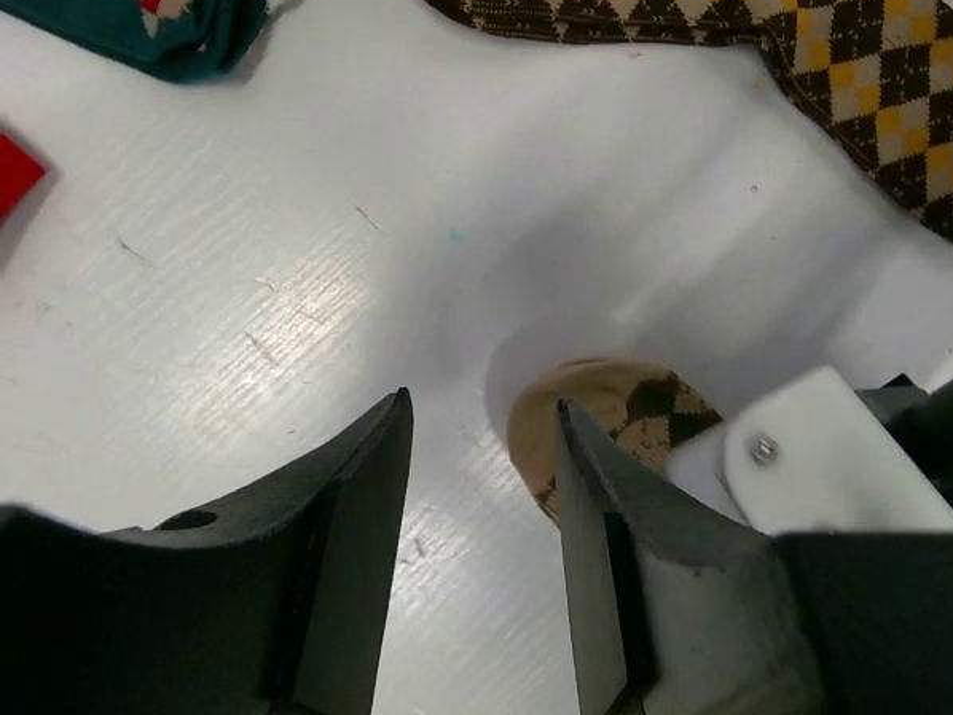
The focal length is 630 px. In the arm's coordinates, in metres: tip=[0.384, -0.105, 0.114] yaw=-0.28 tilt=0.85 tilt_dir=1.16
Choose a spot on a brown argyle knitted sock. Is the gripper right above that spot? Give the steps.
Brown argyle knitted sock: at (886, 69)
Where the gripper would land: (457, 370)
Error right in the image ~ 0.180 m
Error up in the image ~ 0.129 m
Image right, in the arm's axes = (cos(yaw), sin(yaw)) = (cos(-0.28), sin(-0.28)) = (0.961, -0.276)
Image up, in the arm's axes = (-sin(yaw), cos(yaw)) = (0.276, 0.961)
Move = error right * image right + error up * image up = 0.180 * (0.961, -0.276) + 0.129 * (0.276, 0.961) = (0.209, 0.074) m
Goal = tip + move = (0.384, -0.105) + (0.209, 0.074) = (0.593, -0.031) m
Length of the move = sqrt(0.209**2 + 0.074**2) = 0.222 m
Lined up (within 0.02 m)? 0.222 >= 0.02, so no
